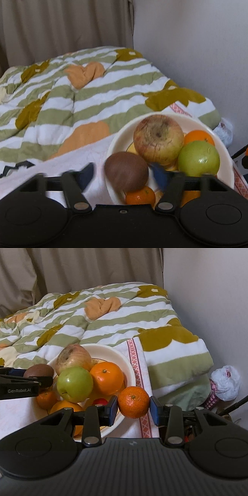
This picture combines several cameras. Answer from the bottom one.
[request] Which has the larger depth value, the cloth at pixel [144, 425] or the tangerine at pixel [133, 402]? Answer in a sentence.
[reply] The cloth, it's more distant.
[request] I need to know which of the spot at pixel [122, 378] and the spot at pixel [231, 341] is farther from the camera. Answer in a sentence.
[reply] The spot at pixel [231, 341] is farther.
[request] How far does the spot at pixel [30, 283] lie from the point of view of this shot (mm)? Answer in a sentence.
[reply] It's 847 mm away.
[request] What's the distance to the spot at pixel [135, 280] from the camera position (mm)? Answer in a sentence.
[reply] The spot at pixel [135, 280] sits about 1157 mm away.
